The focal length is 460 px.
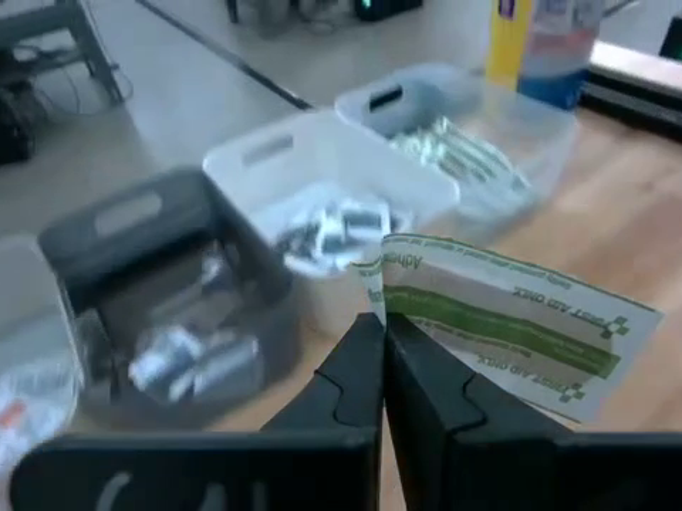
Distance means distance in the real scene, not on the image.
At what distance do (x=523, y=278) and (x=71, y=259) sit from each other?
15.12 inches

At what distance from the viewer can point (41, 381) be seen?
0.35 metres

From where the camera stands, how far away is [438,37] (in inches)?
118.01

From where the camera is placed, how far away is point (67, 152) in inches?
92.96

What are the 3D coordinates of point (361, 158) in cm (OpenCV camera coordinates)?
(1.9, -9.0, 42.7)

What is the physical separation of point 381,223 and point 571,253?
16.8 centimetres

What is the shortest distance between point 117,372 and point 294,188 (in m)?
0.24

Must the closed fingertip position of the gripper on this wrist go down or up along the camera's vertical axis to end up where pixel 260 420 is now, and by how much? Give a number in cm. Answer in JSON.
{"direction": "down", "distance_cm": 9.4}

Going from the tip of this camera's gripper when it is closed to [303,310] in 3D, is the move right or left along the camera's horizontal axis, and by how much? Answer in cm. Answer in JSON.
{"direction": "left", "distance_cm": 3.7}

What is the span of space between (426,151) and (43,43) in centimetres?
319.2

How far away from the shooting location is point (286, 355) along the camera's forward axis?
325 millimetres

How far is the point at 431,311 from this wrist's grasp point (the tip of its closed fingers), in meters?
0.01

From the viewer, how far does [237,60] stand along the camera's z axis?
9.901ft

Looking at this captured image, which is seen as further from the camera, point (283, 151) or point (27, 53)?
point (27, 53)

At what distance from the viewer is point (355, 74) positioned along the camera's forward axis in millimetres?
2701

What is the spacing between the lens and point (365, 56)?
2872 millimetres

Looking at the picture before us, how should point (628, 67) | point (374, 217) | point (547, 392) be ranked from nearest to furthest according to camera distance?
point (547, 392), point (374, 217), point (628, 67)

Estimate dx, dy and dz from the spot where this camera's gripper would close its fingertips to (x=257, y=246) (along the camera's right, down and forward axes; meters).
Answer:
(-0.071, -0.027, 0.227)

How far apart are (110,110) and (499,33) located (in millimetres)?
2734

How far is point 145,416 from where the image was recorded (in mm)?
304

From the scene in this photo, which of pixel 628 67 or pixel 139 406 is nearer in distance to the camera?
pixel 139 406

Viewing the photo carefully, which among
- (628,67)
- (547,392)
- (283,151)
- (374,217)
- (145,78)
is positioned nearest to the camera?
(547,392)

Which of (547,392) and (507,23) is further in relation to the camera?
(507,23)

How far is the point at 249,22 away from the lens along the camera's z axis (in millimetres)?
3511

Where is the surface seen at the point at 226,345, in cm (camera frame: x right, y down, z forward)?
(-8.8, 7.0, 35.4)

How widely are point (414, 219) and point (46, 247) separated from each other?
11.82 inches

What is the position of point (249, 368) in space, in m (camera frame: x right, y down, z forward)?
(-0.061, 0.075, 0.304)
